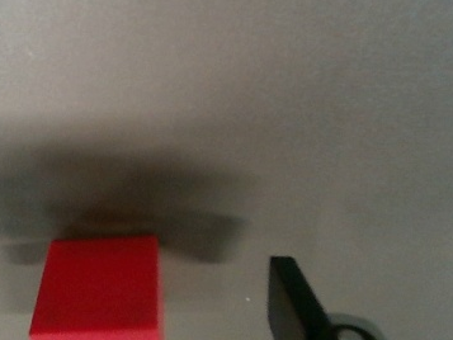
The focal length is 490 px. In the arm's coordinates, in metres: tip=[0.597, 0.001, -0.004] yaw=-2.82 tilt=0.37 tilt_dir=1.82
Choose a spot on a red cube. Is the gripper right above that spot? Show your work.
Red cube: pixel (99, 316)
Spot straight below the gripper: (126, 287)
Error right in the picture ≈ -0.004 m
Error up in the picture ≈ 0.023 m (measured parallel to the ground, though from here the point appears below the landing spot)
Picture right, in the arm's axes = (cos(yaw), sin(yaw)) = (cos(-2.82), sin(-2.82)) = (-0.949, -0.316)
Picture up, in the arm's axes = (-sin(yaw), cos(yaw)) = (0.316, -0.949)
Move = error right * picture right + error up * picture up = -0.004 * (-0.949, -0.316) + 0.023 * (0.316, -0.949) = (0.011, -0.021) m
Target = tip + move = (0.597, 0.001) + (0.011, -0.021) = (0.608, -0.020) m
Length of the move = sqrt(0.011^2 + (-0.021)^2) = 0.024 m
Lined up (within 0.02 m)? 0.024 >= 0.02, so no
